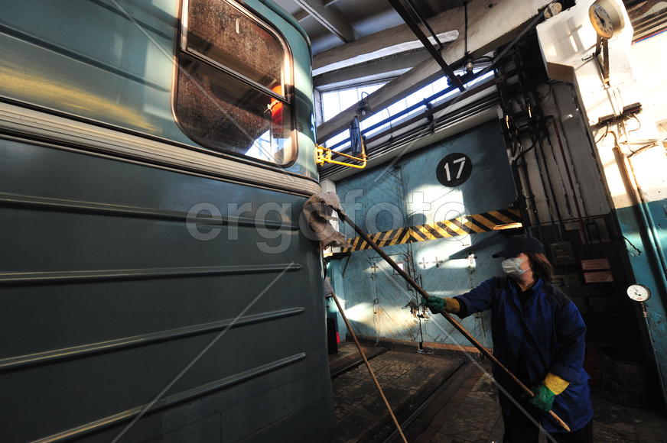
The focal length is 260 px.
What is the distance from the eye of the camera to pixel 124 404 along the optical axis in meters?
1.00

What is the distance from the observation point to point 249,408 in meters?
1.32

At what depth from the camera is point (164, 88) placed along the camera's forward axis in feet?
4.39

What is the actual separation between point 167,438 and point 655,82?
5.59m

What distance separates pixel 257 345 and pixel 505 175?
5.30 meters

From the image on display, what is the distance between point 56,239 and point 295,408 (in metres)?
1.40

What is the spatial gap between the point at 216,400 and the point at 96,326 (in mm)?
612

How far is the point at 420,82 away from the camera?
14.9ft

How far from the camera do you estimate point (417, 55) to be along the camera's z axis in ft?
18.9

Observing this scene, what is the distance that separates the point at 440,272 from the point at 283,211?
15.7ft

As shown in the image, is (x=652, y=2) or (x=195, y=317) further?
(x=652, y=2)

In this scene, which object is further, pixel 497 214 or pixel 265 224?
pixel 497 214

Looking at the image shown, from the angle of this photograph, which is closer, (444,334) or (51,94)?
(51,94)

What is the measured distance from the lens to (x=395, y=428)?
2996 mm

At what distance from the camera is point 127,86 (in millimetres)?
1210

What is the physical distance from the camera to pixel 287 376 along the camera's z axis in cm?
150

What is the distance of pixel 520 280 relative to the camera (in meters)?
1.97

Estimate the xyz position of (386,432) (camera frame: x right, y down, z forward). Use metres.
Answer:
(0.60, 2.38, 2.92)

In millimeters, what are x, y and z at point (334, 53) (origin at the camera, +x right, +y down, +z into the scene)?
(24, -3594, 5531)

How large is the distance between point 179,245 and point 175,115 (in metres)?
0.69

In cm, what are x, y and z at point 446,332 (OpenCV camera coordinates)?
(230, 227, 530)

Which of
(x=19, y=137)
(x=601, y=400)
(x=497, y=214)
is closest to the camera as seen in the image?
(x=19, y=137)

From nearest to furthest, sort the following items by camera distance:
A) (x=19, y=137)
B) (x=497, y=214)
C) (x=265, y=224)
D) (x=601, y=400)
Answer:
(x=19, y=137)
(x=265, y=224)
(x=601, y=400)
(x=497, y=214)
